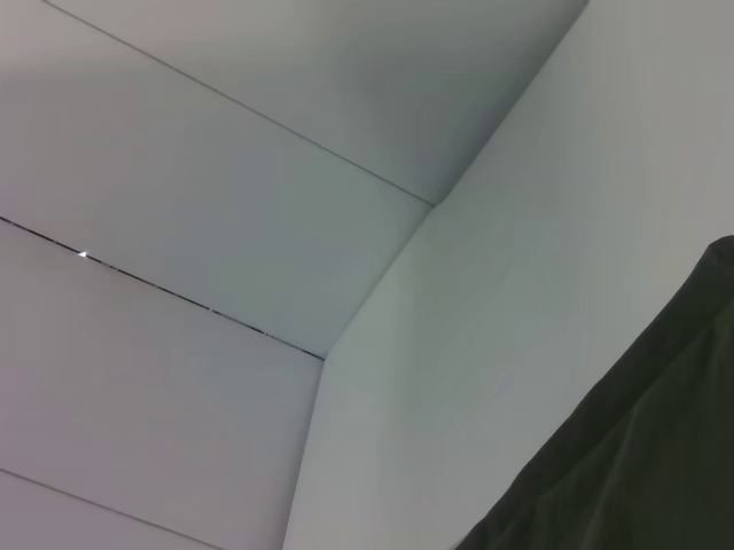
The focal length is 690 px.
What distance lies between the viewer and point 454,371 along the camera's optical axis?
0.721m

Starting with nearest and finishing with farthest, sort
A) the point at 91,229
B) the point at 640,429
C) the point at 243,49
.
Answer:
the point at 640,429, the point at 243,49, the point at 91,229

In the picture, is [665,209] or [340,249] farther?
[340,249]

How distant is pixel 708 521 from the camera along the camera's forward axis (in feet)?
1.133

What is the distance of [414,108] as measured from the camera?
97.3 centimetres

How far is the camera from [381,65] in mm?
935

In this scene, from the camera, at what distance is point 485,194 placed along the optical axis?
889 millimetres

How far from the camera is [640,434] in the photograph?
0.418m

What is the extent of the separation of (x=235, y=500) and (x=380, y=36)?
70.5cm

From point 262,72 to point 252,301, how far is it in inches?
16.77

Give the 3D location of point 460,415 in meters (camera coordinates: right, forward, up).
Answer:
(0.083, 0.662, -0.131)

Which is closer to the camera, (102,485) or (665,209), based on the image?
(665,209)

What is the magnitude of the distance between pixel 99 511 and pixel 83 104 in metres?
0.569

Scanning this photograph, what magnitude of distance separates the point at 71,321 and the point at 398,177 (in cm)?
55.7

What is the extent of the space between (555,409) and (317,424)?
700 mm

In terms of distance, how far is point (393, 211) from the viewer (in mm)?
1092

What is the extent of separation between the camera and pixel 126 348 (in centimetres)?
111.3

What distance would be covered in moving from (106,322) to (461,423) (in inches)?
27.47

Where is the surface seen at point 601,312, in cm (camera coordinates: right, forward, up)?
(16.8, 51.6, -2.6)

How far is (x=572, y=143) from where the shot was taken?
2.313 ft

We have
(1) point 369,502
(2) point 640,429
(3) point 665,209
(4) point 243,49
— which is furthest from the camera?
(4) point 243,49

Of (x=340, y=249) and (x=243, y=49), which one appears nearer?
(x=243, y=49)

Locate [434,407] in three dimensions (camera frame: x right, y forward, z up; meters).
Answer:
(0.064, 0.731, -0.137)
